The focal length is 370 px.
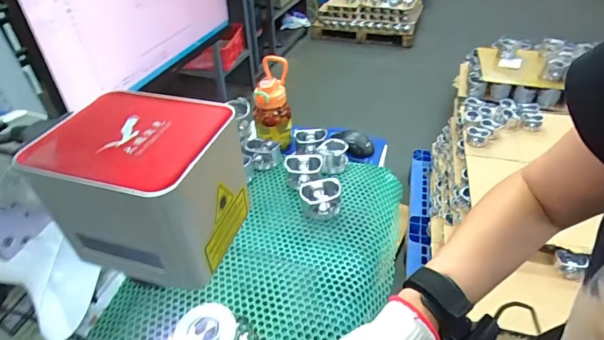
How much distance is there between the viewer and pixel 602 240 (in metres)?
0.227

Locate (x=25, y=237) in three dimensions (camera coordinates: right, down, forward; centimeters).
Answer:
(-25.2, 6.2, 33.6)

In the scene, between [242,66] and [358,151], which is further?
[242,66]

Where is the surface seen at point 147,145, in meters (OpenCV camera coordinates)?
(-0.102, -0.016, 0.245)

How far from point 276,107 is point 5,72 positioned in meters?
0.497

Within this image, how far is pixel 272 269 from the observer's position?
1.956 feet

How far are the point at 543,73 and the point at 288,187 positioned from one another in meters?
1.895

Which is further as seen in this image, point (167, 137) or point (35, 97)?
point (35, 97)

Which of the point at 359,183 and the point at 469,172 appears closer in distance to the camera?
the point at 359,183

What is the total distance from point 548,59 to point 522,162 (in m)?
1.067

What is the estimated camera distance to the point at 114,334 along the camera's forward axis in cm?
52.4

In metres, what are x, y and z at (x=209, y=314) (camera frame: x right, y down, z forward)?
(-0.117, 0.181, 0.463)

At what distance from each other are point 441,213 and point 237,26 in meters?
1.756

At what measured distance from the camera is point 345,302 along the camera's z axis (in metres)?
0.549

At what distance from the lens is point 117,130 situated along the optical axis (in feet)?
0.852

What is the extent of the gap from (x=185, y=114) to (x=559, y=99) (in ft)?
7.197

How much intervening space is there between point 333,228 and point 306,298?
14.7cm

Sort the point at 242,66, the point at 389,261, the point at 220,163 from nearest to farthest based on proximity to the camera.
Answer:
the point at 220,163 < the point at 389,261 < the point at 242,66

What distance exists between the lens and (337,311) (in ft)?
1.758

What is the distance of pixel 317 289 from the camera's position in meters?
0.564

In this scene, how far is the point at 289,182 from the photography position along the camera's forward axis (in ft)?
2.481

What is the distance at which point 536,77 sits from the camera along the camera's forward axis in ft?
6.578

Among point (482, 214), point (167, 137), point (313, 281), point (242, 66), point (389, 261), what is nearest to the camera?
point (167, 137)
